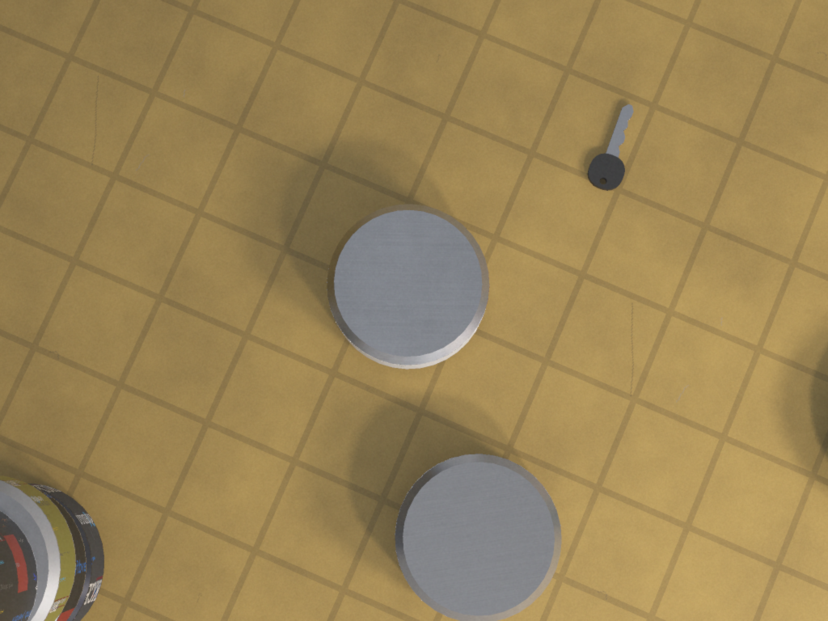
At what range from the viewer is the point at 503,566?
25.40 inches

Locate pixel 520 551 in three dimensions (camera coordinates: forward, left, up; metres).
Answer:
(0.646, -0.054, -0.122)

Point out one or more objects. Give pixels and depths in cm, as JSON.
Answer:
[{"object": "can", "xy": [407, 285], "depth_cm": 66.3}]

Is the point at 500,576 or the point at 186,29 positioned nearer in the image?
the point at 500,576

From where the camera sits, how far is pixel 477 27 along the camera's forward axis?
716 mm

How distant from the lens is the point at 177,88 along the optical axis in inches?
28.03

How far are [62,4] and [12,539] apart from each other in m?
0.318

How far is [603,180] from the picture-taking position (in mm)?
705

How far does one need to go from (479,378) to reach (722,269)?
0.146m

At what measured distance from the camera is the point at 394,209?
669mm

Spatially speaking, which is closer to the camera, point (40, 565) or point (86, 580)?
point (40, 565)

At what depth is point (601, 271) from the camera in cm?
69.9

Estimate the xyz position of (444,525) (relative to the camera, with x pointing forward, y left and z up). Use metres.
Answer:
(0.648, -0.015, -0.109)

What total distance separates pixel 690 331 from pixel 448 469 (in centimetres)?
15.6

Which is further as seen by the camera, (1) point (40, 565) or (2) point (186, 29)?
(2) point (186, 29)

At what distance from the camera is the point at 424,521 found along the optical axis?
2.126ft

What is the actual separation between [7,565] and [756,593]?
0.382 metres

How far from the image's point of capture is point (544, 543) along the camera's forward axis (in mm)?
646
